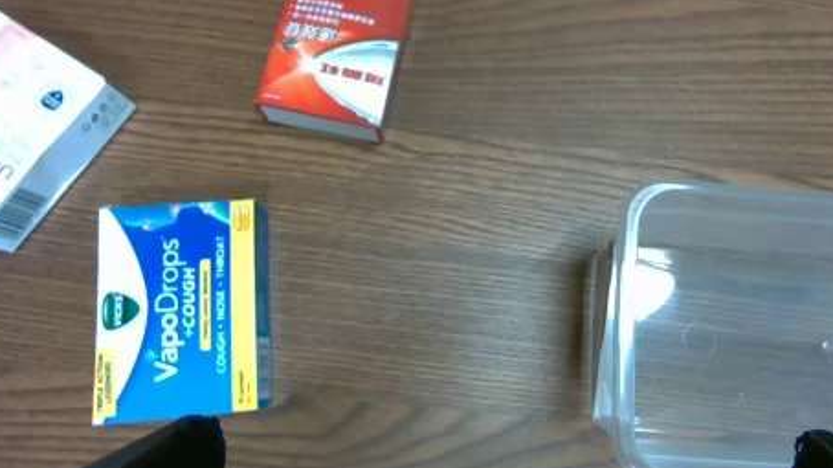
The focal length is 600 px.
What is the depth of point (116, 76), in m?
0.355
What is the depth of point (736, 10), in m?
0.404
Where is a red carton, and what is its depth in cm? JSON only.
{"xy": [338, 46], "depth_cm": 33.6}
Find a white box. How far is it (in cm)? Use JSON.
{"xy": [19, 112], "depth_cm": 31.0}
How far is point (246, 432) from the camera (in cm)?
32.4
